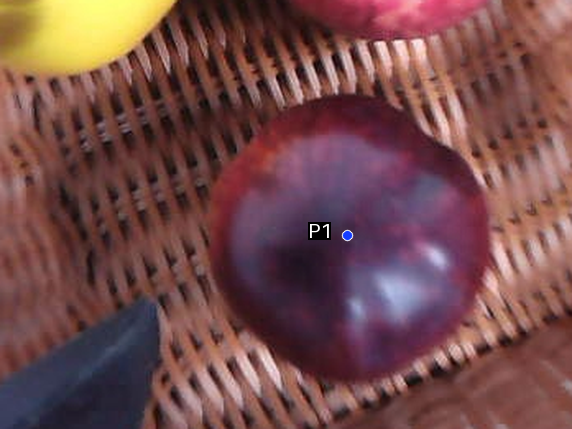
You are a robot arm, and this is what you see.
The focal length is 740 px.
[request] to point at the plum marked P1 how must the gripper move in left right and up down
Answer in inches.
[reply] 0.4 to the left, 0.2 up
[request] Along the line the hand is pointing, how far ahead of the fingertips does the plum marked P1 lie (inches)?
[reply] 0.7
